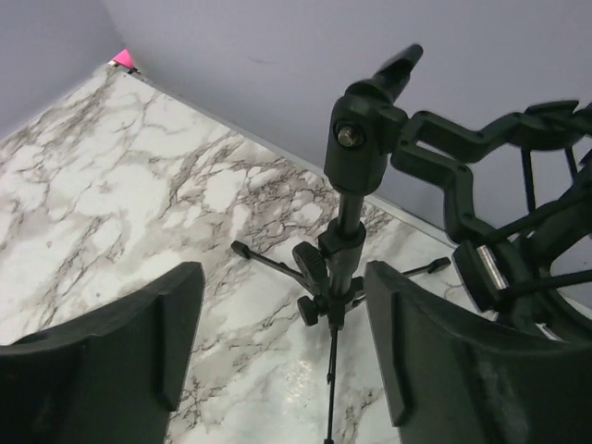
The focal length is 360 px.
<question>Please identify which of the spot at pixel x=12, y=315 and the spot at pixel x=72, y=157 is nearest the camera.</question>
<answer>the spot at pixel x=12, y=315</answer>
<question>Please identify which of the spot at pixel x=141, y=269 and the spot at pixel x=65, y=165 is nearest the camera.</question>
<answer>the spot at pixel x=141, y=269</answer>
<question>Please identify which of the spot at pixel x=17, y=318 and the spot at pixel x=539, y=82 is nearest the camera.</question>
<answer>the spot at pixel x=539, y=82</answer>
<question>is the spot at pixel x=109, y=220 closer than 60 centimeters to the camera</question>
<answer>yes</answer>
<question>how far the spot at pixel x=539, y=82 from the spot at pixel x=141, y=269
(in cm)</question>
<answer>35.3 centimeters</answer>
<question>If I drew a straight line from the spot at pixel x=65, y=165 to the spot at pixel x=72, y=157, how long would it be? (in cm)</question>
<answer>1.2 centimeters</answer>
